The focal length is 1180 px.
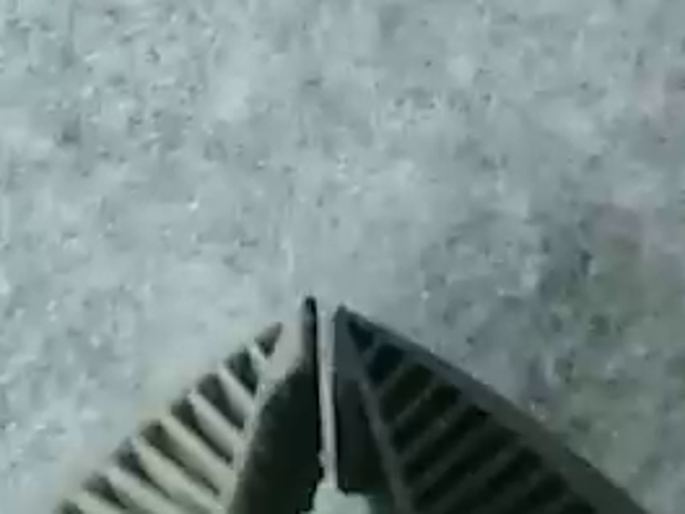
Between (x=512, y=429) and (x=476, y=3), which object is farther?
(x=476, y=3)

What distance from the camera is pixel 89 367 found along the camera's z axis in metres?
0.149

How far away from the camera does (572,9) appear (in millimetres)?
144

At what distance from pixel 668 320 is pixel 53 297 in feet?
0.248

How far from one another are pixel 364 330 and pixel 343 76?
3.9 centimetres

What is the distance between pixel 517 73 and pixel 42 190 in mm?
62

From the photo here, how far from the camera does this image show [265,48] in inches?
5.92

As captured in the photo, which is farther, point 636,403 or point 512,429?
point 636,403

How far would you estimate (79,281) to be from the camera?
151 mm

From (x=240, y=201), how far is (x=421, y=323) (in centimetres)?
2.8

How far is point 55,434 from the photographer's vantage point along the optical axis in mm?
148

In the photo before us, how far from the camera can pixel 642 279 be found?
0.452 feet

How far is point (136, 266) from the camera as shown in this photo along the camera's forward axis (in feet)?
0.490

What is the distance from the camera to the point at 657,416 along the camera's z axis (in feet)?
0.445

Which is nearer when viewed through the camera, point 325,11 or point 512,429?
point 512,429

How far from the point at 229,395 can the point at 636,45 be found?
6.8cm

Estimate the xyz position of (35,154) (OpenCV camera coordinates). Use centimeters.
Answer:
(-4.0, -1.3, 15.5)

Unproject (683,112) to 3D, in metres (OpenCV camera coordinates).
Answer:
(0.041, -0.017, 0.140)

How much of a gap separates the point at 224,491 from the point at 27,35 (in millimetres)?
83

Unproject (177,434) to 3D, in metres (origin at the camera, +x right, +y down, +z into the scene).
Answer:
(-0.014, 0.015, 0.104)

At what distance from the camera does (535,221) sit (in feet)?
0.463
